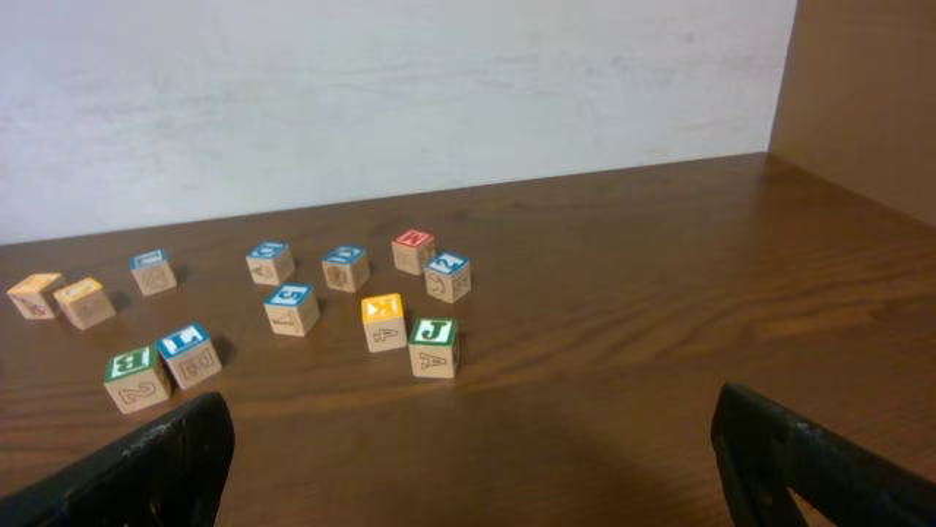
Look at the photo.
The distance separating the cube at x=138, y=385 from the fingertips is 12.5 inches.
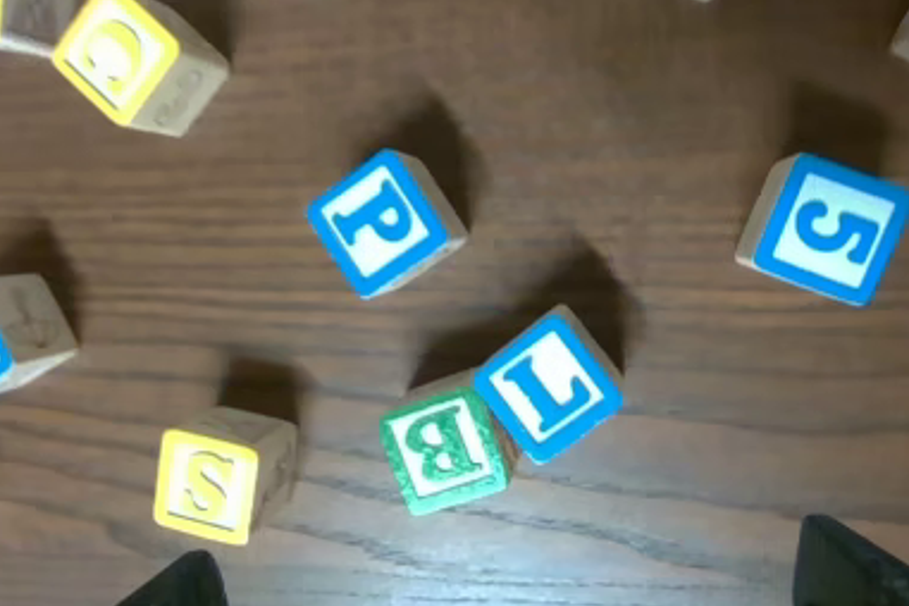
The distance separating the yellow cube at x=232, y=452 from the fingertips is 5.7 inches.
